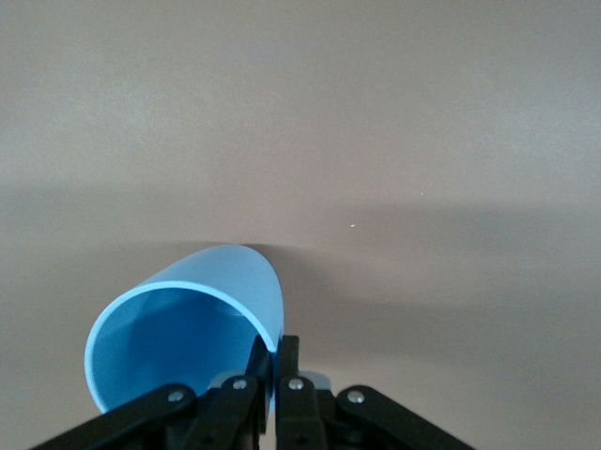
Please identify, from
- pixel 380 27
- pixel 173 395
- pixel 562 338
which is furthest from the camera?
pixel 562 338

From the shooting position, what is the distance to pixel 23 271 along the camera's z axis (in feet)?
0.85

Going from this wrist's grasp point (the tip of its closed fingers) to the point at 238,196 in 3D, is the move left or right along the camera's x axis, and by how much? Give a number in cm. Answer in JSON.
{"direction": "left", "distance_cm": 3.2}

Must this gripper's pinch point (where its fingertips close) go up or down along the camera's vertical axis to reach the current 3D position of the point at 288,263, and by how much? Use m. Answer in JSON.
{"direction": "up", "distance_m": 0.034}

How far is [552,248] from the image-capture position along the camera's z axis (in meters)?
0.24

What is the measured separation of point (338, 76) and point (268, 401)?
18.9 cm

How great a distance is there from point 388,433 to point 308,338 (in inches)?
6.72

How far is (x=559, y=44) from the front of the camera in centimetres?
22.1

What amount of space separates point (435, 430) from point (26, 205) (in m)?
0.28

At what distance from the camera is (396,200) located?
241 mm

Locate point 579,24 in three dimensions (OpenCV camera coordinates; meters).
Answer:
(0.168, -0.123, 0.219)

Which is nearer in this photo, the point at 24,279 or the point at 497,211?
the point at 497,211

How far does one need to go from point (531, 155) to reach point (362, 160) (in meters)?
0.11

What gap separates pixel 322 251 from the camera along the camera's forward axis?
9.81 inches

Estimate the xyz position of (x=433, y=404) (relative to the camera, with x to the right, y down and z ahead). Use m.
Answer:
(0.096, 0.132, 0.267)

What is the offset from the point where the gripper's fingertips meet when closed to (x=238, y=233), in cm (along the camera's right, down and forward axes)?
(-3.3, -5.5, 8.5)

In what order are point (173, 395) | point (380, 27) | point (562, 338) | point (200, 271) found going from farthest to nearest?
point (562, 338), point (380, 27), point (200, 271), point (173, 395)

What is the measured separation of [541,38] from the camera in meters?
0.22

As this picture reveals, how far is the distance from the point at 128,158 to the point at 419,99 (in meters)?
0.20

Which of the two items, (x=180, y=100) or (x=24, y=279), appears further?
(x=24, y=279)

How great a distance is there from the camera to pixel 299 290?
0.26m

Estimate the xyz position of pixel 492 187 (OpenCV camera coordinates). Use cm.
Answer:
(12.5, -2.6, 23.8)

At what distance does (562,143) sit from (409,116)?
100mm

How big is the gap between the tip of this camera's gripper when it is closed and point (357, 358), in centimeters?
11.6

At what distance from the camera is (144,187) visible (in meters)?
0.25

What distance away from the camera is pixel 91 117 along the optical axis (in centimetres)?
23.9

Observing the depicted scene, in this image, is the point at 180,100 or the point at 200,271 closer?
the point at 200,271
